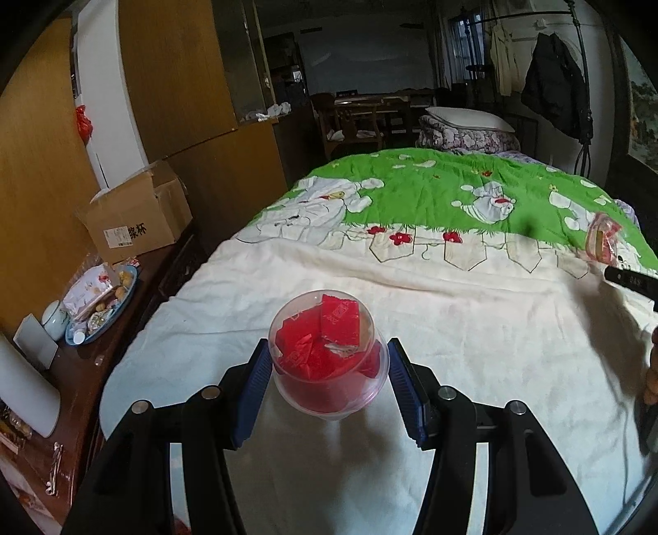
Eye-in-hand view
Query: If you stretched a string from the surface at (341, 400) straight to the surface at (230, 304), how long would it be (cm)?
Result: ~21.4 centimeters.
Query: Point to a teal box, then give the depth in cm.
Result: Teal box not found.
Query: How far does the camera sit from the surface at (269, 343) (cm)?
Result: ~10.0 centimeters.
